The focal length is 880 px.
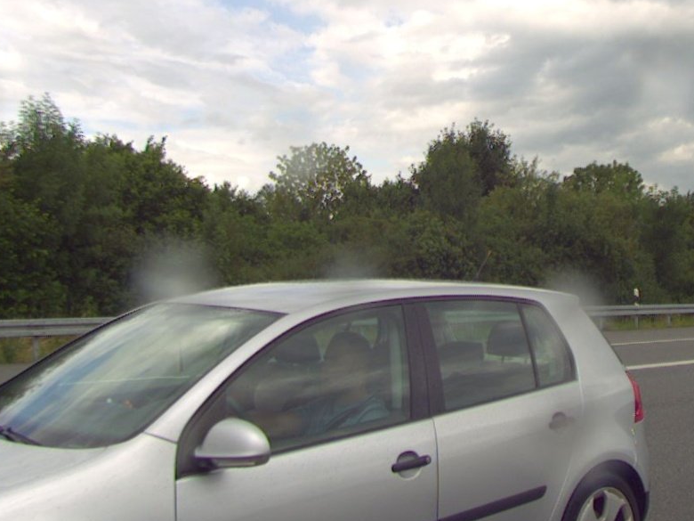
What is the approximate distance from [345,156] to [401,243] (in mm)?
20250

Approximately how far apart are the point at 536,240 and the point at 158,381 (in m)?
38.1

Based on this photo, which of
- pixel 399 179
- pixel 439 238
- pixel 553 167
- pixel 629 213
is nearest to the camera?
pixel 439 238

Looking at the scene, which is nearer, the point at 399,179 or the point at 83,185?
the point at 83,185

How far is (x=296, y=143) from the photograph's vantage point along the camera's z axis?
57.1 m

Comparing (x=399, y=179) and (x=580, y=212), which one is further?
(x=399, y=179)

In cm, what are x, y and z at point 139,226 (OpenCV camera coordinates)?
(-744, -117, 3227)

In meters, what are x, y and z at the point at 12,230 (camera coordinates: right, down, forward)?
(-9.34, -0.81, 25.27)

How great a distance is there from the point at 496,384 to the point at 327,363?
0.94 meters

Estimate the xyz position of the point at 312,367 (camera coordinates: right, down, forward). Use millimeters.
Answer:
(-173, 541, 4627)

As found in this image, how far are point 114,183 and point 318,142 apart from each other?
951 inches

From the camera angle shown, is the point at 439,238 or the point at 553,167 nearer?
the point at 439,238

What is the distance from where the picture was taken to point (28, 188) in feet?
88.3

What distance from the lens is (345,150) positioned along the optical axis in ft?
188

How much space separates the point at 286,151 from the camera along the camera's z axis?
5824 cm

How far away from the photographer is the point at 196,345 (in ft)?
13.9

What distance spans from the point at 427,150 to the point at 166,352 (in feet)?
114

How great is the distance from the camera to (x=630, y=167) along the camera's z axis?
6335cm

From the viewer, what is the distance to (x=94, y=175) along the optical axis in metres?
31.6

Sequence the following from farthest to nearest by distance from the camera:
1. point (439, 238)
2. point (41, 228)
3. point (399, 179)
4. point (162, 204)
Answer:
point (399, 179)
point (439, 238)
point (162, 204)
point (41, 228)

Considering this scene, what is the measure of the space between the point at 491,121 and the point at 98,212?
30.4 meters

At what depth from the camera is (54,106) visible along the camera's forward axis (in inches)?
1039

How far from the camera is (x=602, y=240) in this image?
136ft
